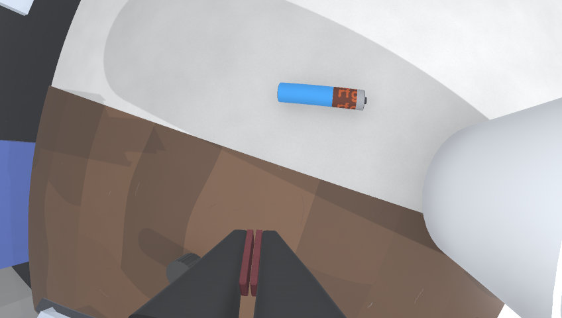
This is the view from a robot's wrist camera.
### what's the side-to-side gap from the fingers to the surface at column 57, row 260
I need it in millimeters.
The TCP must translate sideways to align with the surface at column 57, row 260, by 203 millimeters to the left.

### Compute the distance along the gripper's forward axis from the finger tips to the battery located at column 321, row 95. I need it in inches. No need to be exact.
The approach depth from the fingertips to the battery located at column 321, row 95 is about 2 inches.

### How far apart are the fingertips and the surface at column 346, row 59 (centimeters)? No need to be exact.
Measured at the fingertips, my distance to the surface at column 346, row 59 is 10 centimeters.

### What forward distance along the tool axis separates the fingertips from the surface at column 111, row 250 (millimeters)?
The surface at column 111, row 250 lies ahead of the gripper tips, along the gripper axis, by 40 millimeters.

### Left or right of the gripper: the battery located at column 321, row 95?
The side of the gripper that the battery located at column 321, row 95 is on is the right.

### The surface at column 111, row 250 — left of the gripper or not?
yep

